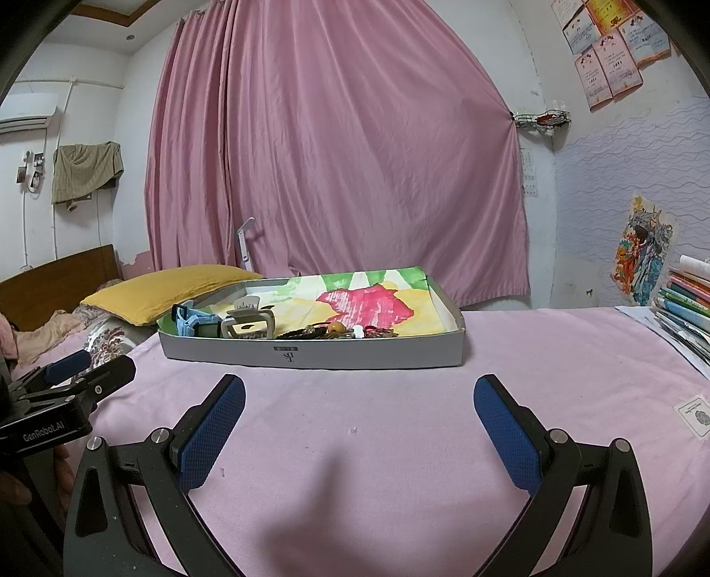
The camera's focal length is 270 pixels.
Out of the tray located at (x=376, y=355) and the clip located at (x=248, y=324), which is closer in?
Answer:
the tray
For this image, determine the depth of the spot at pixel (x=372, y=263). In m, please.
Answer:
approximately 1.40 metres
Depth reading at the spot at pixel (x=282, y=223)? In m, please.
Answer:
approximately 1.44 metres
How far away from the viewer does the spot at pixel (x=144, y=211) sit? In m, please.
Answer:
approximately 1.62 metres
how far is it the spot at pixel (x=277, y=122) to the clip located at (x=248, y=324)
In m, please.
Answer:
approximately 1.40 metres
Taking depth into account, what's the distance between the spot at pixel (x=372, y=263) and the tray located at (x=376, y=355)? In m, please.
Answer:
approximately 1.19 metres
